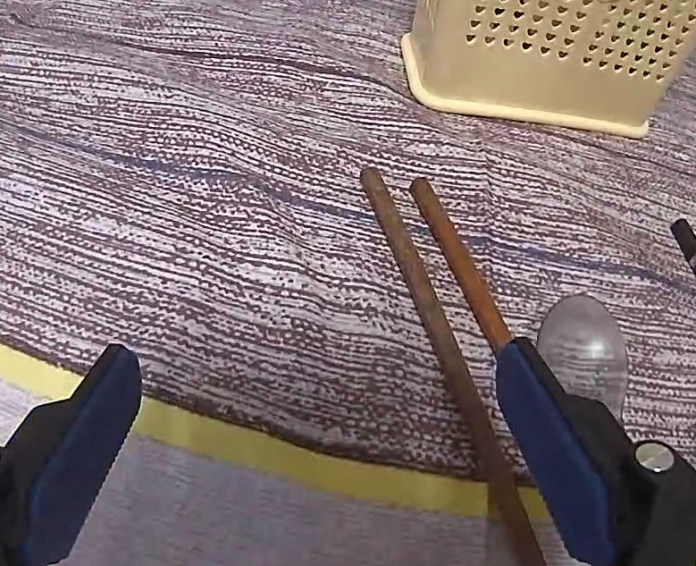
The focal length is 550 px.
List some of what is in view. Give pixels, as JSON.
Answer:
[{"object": "clear spoon", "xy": [582, 349]}]

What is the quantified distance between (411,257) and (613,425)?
0.334ft

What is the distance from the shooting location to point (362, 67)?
0.239 meters

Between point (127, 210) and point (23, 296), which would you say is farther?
point (127, 210)

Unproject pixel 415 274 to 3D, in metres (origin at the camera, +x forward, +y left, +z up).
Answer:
(0.176, -0.022, 0.002)

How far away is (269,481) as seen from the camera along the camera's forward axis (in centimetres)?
13.8

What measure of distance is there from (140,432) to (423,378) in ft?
0.270

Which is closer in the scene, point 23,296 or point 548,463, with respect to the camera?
point 548,463

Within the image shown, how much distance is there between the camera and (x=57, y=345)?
0.482 feet

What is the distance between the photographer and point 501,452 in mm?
149

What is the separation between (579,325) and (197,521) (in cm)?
12.6

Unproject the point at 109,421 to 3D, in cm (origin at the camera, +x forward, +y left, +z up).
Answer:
(9.7, 4.6, -2.8)

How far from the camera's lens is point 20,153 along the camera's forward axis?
0.181m

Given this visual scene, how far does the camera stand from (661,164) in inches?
9.51

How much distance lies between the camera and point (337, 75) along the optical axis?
23.1 cm

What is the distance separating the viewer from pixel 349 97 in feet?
0.742

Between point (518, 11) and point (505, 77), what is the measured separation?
0.033 meters

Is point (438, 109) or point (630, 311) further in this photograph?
point (438, 109)
